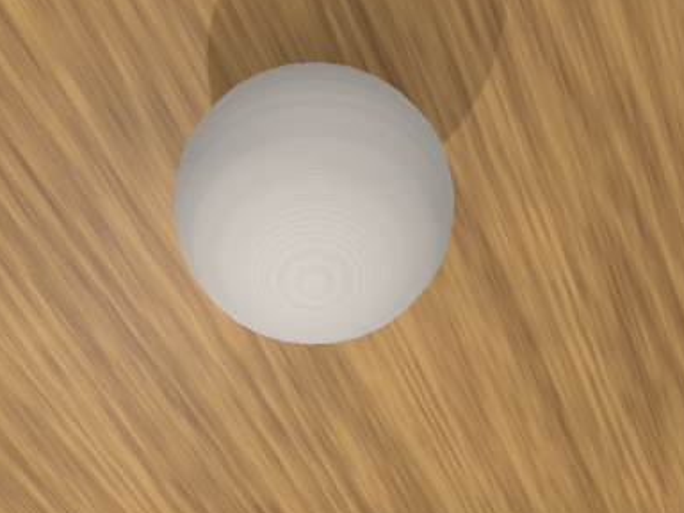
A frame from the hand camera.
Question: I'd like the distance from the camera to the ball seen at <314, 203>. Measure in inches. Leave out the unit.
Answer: 8.4

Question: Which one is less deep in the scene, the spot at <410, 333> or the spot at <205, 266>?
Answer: spot at <205, 266>

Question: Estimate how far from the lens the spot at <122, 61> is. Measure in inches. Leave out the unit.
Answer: 10.3

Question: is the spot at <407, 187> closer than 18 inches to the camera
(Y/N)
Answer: Y

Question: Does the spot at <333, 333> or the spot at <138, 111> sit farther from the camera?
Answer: spot at <138, 111>

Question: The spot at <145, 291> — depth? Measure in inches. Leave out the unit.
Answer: 11.8

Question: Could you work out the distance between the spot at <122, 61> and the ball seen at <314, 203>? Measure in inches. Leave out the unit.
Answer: 3.1

